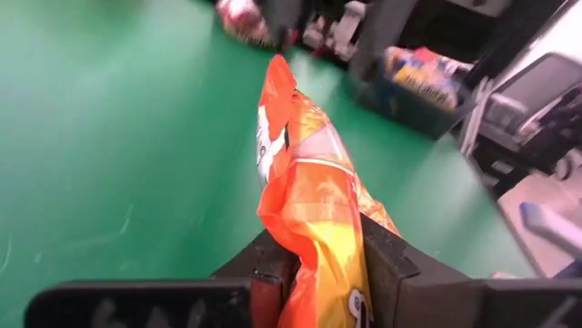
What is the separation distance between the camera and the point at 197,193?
0.669 feet

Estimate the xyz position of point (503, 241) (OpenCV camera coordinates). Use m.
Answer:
(0.246, 0.088, 0.342)

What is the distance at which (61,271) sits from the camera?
13.7 cm

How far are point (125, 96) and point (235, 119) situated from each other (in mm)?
96

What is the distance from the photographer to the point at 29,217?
0.148 meters

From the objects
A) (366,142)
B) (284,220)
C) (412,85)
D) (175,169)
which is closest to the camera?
(284,220)

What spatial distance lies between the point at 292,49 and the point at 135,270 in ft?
1.556

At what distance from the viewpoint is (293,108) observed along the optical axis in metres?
0.102

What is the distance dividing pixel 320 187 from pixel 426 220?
0.866 ft

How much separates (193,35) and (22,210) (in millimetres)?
320

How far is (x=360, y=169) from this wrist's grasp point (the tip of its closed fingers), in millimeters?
224

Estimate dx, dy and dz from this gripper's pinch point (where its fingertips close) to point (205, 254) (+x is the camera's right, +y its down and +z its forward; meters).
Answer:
(-0.062, 0.033, 0.064)

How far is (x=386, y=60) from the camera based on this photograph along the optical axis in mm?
429

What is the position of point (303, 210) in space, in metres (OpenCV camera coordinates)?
(0.002, 0.011, 0.073)

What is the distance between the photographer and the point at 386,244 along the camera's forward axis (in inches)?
2.88

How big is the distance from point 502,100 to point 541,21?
1.347m

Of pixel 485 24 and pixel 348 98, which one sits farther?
pixel 348 98

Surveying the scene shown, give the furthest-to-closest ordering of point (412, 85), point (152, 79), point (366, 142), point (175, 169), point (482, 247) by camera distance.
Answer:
point (412, 85), point (366, 142), point (482, 247), point (152, 79), point (175, 169)

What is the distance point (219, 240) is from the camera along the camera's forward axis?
7.25 inches

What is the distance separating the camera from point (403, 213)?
294mm

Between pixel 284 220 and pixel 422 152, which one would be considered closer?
pixel 284 220

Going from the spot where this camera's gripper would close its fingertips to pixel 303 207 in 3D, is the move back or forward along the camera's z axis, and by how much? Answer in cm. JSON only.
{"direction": "back", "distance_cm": 3.5}

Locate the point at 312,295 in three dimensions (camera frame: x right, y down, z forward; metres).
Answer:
(0.004, 0.027, 0.062)

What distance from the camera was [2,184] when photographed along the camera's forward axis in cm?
15.5

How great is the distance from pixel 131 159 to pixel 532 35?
2.053 ft

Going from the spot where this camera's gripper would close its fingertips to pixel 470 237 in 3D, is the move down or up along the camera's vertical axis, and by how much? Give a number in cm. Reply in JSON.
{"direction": "down", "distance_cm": 5.7}

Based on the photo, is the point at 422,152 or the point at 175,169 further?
the point at 422,152
